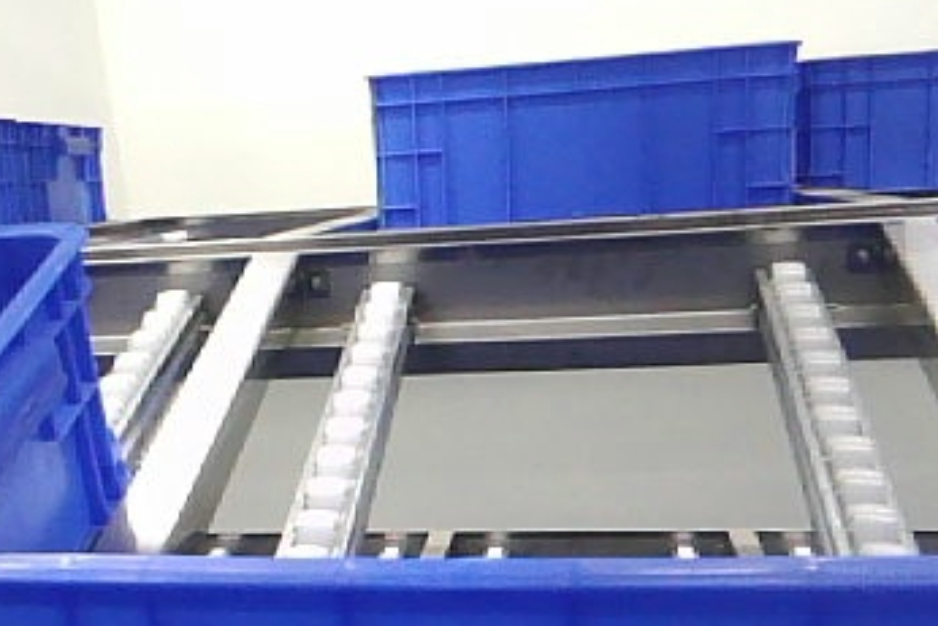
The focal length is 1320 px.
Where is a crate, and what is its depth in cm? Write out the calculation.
Pixel: (676, 131)
Edges: (379, 151), (792, 122)
Span in pixels = √((792 - 379)² + (151 - 122)²) = 414 px
Physical span ≈ 37.1 cm
Depth = focal length × physical span / span in pixels = 1320 × 37.1 / 414 = 118.3 cm
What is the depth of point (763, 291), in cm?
91.5
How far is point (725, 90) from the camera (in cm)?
118.5
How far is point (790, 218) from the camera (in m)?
0.938
